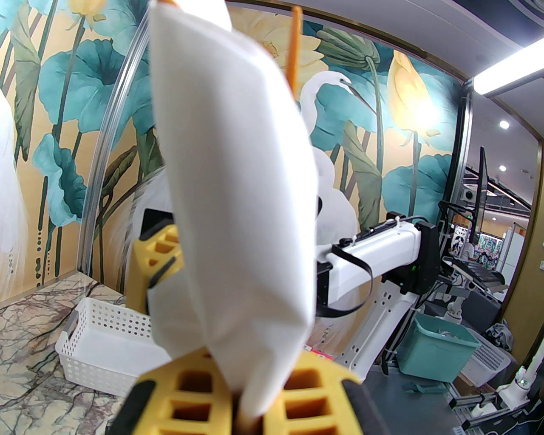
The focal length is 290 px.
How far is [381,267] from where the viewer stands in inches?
12.94

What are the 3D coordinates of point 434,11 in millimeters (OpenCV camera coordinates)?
(1357, -1429, 1252)

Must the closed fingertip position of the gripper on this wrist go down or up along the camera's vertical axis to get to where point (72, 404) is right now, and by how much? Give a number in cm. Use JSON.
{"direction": "down", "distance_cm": 28.6}

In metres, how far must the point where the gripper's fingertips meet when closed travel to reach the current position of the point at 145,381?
0.04

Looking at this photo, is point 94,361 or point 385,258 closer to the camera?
point 385,258

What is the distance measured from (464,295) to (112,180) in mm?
1185

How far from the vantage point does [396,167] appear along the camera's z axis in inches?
26.94

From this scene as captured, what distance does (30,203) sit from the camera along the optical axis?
1.764ft

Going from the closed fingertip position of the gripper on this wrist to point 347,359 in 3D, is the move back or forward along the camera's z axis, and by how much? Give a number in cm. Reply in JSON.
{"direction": "forward", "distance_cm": 30.9}

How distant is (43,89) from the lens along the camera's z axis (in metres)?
0.47

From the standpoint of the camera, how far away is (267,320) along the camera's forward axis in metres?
0.05

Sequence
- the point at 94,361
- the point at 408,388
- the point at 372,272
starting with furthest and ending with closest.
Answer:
1. the point at 408,388
2. the point at 94,361
3. the point at 372,272

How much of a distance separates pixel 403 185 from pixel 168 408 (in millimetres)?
782

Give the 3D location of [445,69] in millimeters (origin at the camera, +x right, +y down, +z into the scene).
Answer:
(1832, -1281, 1838)

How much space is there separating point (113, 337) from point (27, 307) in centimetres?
23.9

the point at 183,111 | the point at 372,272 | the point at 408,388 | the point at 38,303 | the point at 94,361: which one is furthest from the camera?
the point at 408,388

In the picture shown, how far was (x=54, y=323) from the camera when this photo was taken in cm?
48.9

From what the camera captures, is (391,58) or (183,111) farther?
(391,58)

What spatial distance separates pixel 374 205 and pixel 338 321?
1.136 ft

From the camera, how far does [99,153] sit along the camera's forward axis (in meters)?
0.76

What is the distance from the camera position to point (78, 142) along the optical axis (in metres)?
0.67

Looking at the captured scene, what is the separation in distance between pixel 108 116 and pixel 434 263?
87.5cm

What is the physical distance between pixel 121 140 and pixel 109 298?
1.517 ft

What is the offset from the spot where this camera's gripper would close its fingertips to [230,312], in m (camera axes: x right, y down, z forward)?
(0.002, -0.025, -0.038)

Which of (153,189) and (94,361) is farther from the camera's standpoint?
(153,189)

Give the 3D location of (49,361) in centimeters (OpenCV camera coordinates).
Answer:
(-38.3, 29.6, 37.6)

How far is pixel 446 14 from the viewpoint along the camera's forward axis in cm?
120.4
